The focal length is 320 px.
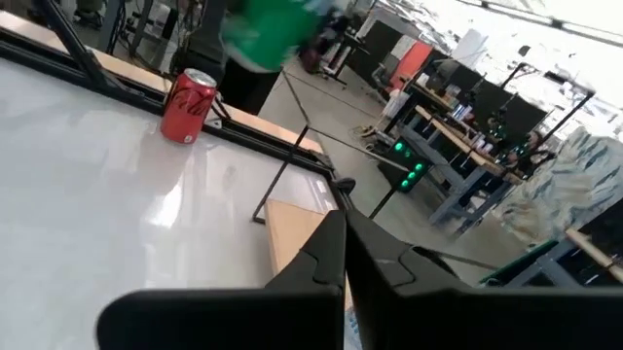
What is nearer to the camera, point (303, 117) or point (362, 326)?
point (362, 326)

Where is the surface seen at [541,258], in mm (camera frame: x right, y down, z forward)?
(1868, 688, 2503)

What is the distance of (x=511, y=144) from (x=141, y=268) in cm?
389.3

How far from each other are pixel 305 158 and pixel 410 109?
12.766 ft

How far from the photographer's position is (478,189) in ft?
10.746

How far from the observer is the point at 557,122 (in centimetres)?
374.5

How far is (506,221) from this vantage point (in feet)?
13.986

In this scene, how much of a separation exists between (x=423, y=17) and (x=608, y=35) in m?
2.456

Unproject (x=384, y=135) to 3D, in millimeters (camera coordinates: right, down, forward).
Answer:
(1019, -511, 4319)

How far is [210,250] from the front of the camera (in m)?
0.415

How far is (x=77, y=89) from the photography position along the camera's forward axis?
53.9cm

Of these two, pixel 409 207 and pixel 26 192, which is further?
pixel 409 207

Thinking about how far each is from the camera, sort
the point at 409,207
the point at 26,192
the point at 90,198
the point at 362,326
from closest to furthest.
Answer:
the point at 362,326 < the point at 26,192 < the point at 90,198 < the point at 409,207

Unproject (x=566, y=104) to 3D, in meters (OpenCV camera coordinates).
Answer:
(3.063, -0.816, 3.713)

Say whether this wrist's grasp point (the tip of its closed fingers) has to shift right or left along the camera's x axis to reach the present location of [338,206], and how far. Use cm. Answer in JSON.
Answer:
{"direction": "right", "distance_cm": 5.3}

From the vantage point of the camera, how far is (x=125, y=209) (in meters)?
0.393

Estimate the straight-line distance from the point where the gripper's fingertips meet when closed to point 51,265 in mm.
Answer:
327

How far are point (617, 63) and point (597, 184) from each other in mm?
1475

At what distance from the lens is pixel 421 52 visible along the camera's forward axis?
4990mm

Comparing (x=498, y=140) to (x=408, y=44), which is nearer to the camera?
(x=498, y=140)

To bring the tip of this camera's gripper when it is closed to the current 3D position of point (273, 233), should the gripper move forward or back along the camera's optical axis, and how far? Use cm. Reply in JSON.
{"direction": "forward", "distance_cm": 32.4}

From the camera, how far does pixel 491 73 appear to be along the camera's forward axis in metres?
4.562

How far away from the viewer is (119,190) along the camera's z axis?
0.414 metres

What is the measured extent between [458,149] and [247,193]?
345.5 cm

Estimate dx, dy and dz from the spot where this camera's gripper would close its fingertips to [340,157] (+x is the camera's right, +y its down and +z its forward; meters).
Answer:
(0.336, -0.199, 3.485)

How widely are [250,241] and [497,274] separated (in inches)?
117.55

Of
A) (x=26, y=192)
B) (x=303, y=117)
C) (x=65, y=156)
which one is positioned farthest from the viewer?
(x=303, y=117)
